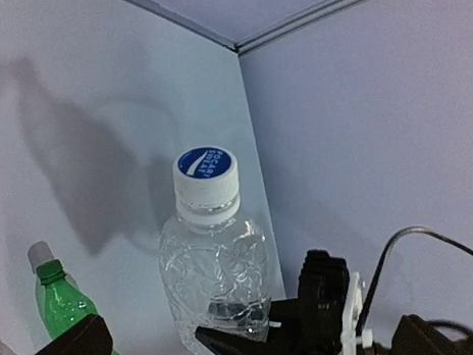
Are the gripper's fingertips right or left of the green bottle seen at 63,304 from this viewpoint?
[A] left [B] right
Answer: B
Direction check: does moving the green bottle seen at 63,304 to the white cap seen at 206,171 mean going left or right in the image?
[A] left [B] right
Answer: B
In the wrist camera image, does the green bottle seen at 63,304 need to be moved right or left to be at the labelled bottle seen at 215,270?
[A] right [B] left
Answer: A
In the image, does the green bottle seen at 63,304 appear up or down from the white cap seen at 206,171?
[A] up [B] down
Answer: B
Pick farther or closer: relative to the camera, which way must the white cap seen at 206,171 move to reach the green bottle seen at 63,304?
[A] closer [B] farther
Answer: B
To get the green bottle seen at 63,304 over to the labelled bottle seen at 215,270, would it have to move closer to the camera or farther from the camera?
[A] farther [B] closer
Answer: B
